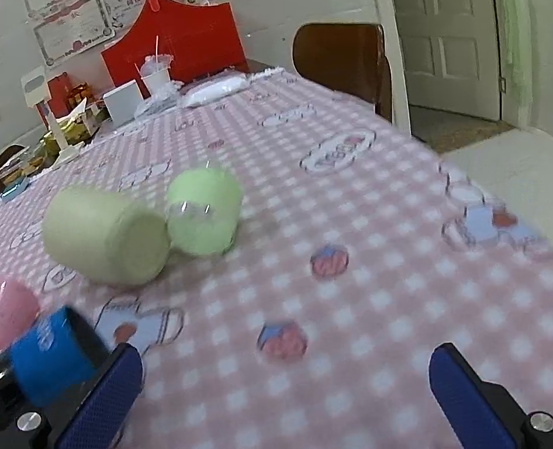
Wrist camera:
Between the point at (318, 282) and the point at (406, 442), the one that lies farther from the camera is the point at (318, 282).
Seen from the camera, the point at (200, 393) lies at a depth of 18 cm.
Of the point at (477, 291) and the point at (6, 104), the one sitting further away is the point at (6, 104).
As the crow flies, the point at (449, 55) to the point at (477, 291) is 223 cm.
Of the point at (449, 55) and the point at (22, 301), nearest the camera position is the point at (22, 301).
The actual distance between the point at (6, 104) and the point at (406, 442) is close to 151 cm.
